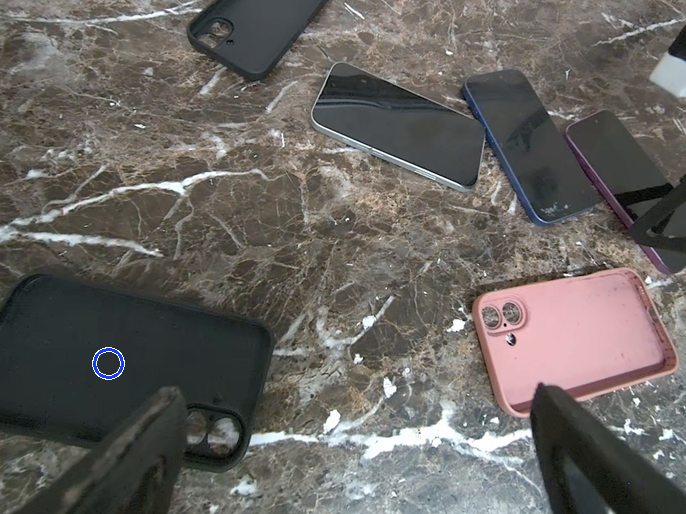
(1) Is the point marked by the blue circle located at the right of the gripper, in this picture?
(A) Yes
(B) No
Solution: (B)
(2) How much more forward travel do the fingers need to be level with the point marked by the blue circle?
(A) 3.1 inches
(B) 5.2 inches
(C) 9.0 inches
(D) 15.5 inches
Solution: (A)
